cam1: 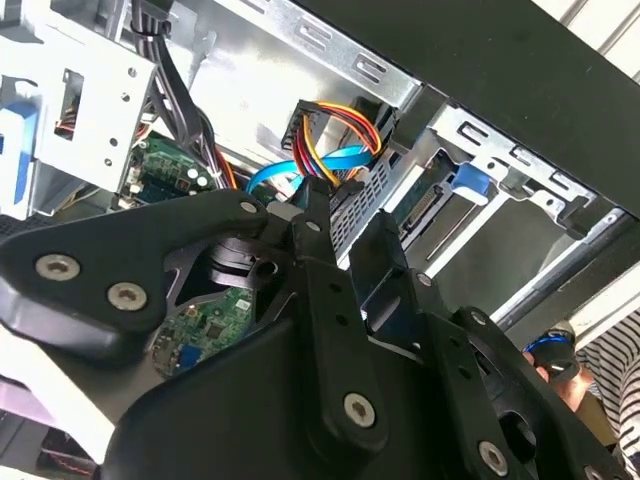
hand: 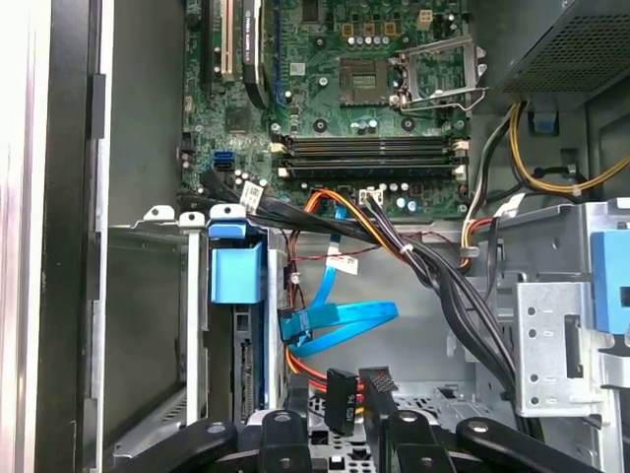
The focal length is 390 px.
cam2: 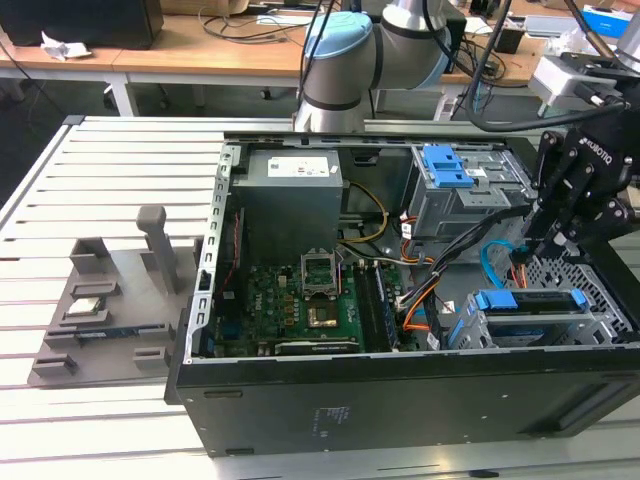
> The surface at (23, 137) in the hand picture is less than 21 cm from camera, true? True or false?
False.
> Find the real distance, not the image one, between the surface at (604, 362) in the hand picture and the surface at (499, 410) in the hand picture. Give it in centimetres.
Roughly 12.7 cm.
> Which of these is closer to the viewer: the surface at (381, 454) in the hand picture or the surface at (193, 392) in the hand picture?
The surface at (381, 454) in the hand picture.
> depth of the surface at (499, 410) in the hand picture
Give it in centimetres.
Roughly 28.1 cm.
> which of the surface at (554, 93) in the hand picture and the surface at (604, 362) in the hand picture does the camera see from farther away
The surface at (554, 93) in the hand picture.
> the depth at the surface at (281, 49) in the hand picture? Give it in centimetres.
Roughly 33.8 cm.
